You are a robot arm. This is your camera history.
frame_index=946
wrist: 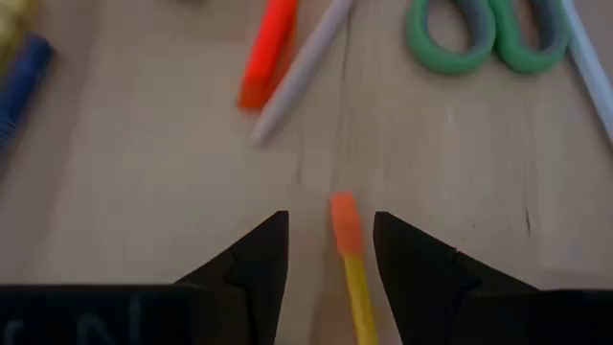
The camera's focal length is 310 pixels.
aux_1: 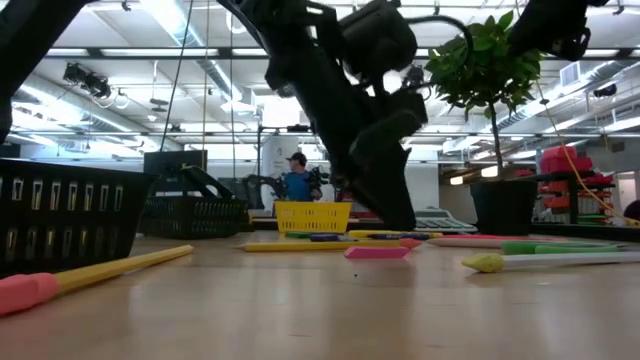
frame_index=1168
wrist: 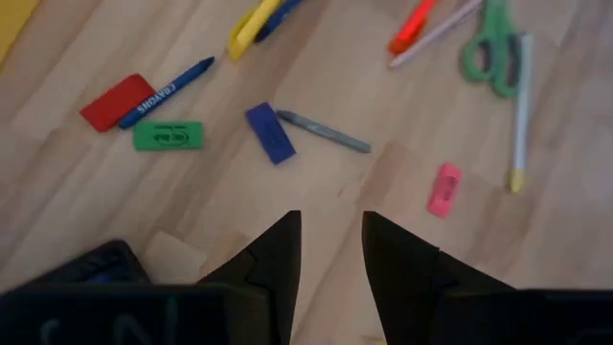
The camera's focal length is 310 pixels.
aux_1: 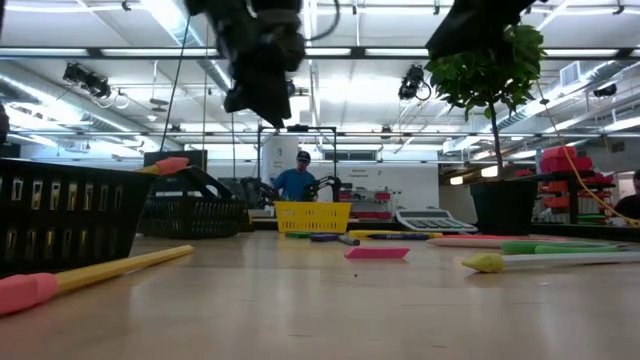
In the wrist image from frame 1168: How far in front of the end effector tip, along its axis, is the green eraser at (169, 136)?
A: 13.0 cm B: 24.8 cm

A: 13.0 cm

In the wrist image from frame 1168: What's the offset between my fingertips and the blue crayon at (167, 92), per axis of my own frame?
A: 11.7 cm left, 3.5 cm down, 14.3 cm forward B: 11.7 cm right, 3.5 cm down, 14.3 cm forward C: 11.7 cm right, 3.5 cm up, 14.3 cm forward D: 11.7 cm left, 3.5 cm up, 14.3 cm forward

D: 11.7 cm left, 3.5 cm up, 14.3 cm forward

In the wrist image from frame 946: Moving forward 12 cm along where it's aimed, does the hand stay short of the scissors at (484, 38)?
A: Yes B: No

B: No

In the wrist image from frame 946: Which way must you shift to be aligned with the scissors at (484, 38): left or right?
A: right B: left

A: right

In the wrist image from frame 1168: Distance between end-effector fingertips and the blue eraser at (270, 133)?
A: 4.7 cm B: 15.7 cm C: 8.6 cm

B: 15.7 cm

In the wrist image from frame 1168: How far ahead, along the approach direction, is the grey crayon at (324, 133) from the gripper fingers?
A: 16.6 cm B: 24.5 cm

A: 16.6 cm

